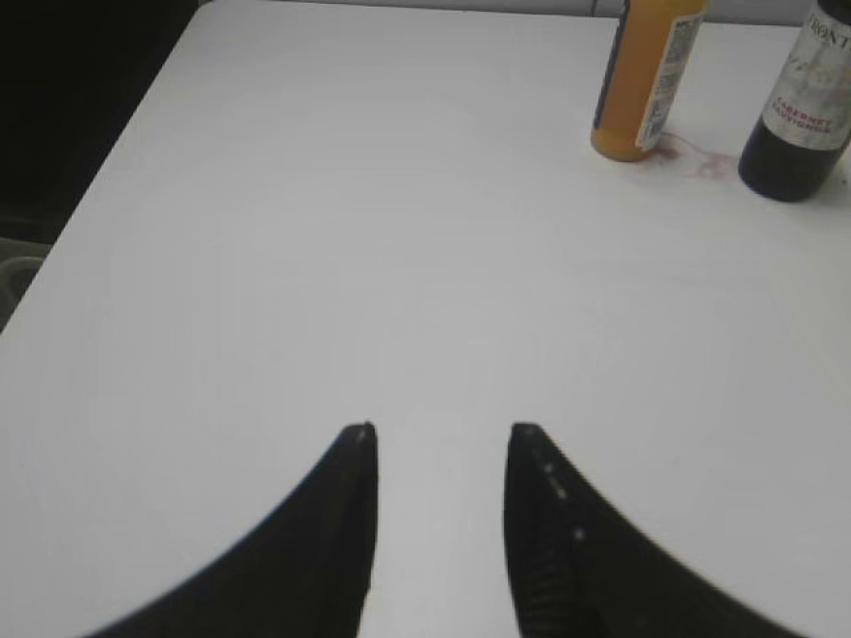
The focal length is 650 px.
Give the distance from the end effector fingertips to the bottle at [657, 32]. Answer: Approximately 0.393 m
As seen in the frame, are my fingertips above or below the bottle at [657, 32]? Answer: Below
